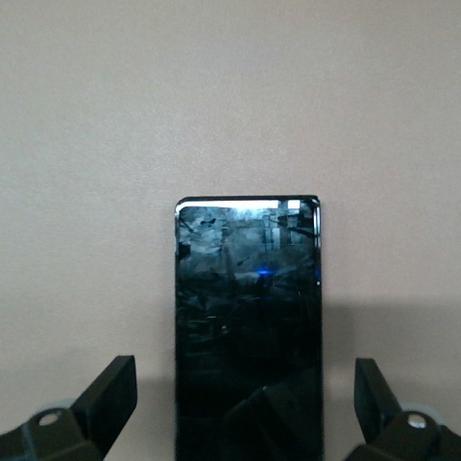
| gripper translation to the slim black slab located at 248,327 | left: 1 mm / up: 11 mm / forward: 18 mm |
